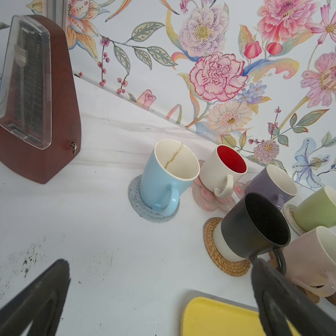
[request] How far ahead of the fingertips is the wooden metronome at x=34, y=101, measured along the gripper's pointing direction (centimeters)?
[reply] It's 18.5 centimeters.
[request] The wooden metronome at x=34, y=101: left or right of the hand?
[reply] It's left for the wooden metronome at x=34, y=101.
